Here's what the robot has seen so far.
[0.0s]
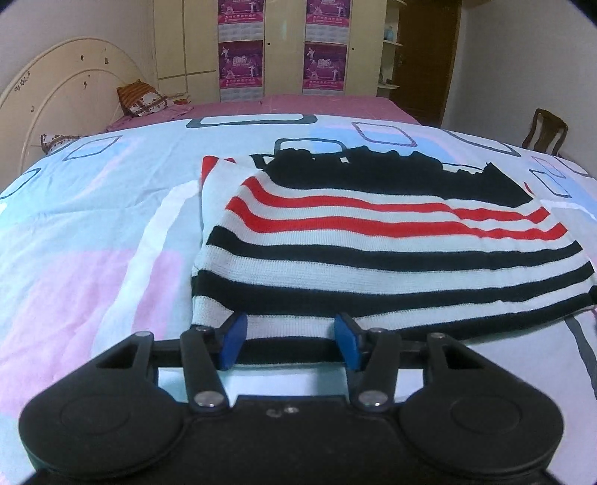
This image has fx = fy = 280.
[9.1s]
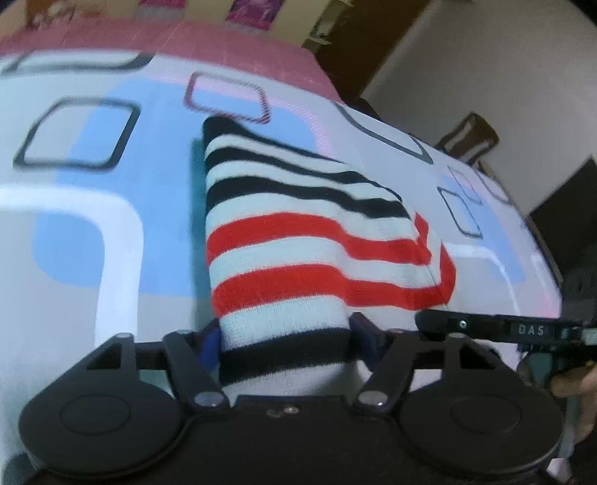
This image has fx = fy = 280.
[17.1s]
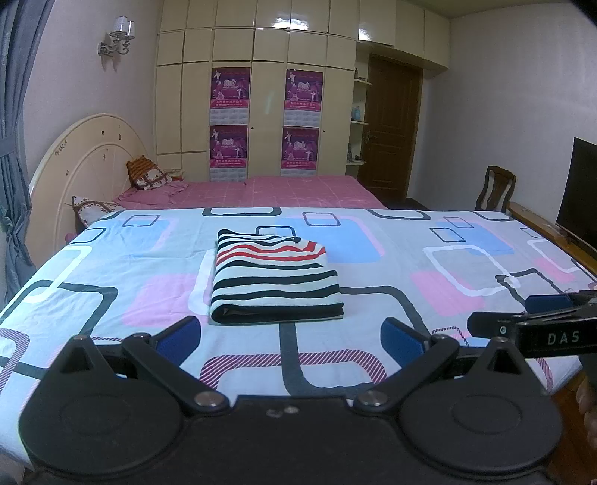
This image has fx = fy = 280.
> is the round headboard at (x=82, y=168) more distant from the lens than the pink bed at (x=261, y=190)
no
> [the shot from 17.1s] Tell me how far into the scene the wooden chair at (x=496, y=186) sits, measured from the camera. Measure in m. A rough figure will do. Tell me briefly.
Depth: 1.9 m.
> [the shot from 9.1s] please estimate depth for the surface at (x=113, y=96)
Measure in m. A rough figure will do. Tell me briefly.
Looks like 0.2 m.
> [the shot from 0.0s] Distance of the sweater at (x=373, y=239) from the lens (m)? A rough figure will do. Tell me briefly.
Estimated at 0.2 m.
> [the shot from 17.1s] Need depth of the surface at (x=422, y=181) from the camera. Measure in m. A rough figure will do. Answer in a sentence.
Its depth is about 3.3 m.
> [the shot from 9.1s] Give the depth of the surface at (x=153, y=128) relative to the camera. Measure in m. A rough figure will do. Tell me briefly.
Roughly 0.2 m from the viewpoint.
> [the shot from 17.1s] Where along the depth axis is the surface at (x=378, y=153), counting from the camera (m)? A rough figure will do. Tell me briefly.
Maybe 3.2 m.
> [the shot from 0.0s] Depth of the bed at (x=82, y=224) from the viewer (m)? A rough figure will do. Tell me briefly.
Around 0.2 m.
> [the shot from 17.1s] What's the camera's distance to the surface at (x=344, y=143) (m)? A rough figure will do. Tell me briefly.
2.8 m.
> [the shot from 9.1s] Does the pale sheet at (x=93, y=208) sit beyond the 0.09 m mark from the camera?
yes
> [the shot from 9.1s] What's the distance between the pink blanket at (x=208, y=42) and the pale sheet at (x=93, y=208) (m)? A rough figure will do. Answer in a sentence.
That's roughly 1.3 m.
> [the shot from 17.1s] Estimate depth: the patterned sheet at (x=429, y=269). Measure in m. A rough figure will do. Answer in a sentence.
Its depth is about 0.5 m.
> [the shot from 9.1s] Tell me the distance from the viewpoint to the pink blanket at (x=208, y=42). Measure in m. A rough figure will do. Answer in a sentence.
The pink blanket at (x=208, y=42) sits about 1.0 m away.
